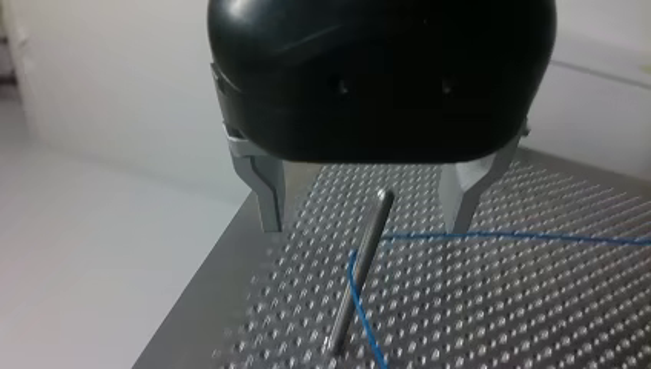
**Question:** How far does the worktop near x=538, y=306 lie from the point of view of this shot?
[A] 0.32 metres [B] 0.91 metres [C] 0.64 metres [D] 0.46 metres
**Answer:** D

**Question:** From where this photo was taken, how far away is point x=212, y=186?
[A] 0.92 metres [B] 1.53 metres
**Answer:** B

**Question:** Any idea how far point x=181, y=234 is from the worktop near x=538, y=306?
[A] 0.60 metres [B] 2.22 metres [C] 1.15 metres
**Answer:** C

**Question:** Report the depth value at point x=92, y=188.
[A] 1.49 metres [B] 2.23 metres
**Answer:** A

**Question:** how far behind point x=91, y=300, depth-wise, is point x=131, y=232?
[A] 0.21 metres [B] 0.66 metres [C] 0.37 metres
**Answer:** A

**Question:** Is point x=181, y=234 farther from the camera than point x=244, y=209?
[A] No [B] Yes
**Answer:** B

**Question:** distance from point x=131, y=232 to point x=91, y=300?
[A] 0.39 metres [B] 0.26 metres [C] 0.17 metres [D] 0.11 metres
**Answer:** B

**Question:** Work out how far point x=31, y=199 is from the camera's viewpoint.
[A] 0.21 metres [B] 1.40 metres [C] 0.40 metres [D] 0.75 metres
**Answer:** B

